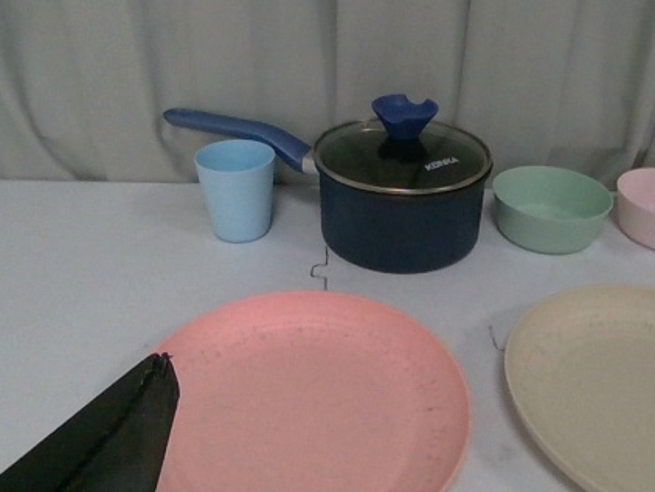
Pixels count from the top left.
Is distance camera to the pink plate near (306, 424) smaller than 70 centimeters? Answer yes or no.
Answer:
Yes
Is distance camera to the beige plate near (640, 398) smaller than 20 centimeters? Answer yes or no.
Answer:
No
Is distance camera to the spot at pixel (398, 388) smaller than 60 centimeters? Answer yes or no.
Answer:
Yes
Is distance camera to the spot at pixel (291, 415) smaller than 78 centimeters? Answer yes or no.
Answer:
Yes
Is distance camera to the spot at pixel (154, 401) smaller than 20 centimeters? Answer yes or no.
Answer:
Yes
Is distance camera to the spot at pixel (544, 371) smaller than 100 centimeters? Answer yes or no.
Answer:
Yes
